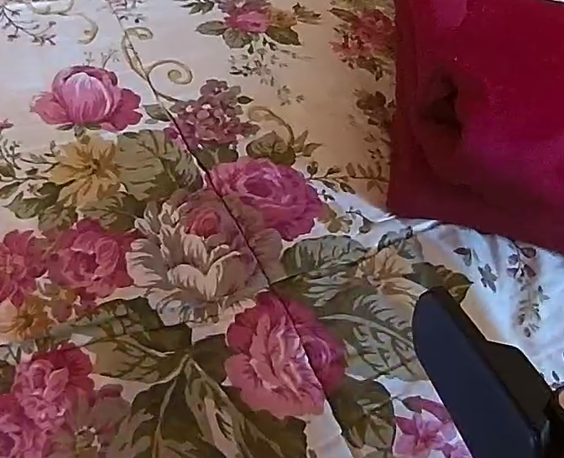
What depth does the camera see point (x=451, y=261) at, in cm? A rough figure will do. roughly 25 cm
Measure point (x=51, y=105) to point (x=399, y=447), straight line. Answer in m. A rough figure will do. roughly 0.26 m
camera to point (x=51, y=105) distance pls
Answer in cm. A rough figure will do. roughly 28 cm
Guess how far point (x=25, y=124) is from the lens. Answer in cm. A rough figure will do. roughly 27 cm
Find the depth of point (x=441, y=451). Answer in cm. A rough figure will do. roughly 19 cm
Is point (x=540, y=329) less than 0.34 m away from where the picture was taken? yep
